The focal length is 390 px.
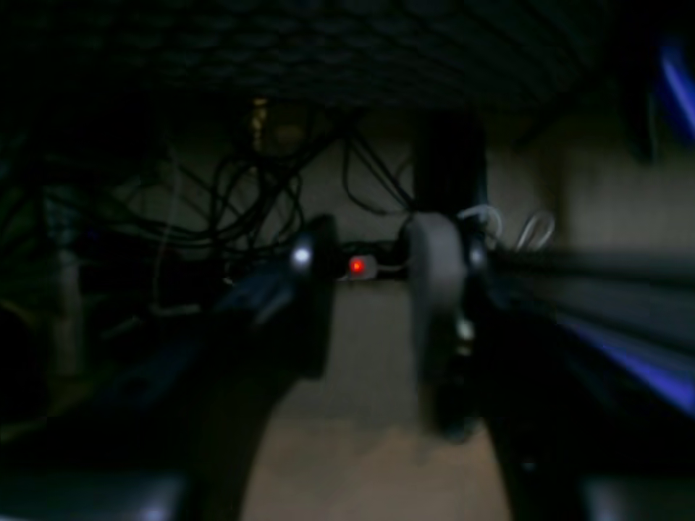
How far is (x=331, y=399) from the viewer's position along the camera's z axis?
3.039ft

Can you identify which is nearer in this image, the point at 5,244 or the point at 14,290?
the point at 14,290

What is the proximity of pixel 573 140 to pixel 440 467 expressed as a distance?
31.85 inches

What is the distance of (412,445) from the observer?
915mm

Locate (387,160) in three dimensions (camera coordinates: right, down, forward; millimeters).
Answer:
(91, -222, 867)

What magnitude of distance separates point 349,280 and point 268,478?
523 millimetres

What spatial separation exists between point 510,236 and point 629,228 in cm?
27.0

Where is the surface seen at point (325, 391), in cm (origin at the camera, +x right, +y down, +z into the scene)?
(-4.9, 30.7, 92.5)

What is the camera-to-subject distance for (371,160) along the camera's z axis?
87.0 cm

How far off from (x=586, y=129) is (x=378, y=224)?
503mm

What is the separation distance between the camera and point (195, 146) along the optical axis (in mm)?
906

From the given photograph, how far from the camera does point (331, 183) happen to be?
87.9cm

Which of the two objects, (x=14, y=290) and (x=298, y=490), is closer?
(x=14, y=290)

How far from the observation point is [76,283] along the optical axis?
0.893 meters

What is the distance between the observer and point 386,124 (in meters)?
0.865

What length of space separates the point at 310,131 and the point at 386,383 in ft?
1.969

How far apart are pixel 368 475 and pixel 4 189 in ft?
2.823

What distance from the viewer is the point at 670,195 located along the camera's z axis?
2.660 feet

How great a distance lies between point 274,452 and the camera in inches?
36.69

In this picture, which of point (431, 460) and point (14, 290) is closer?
point (14, 290)

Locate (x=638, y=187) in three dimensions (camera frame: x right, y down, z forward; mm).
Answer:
(644, -161, 818)
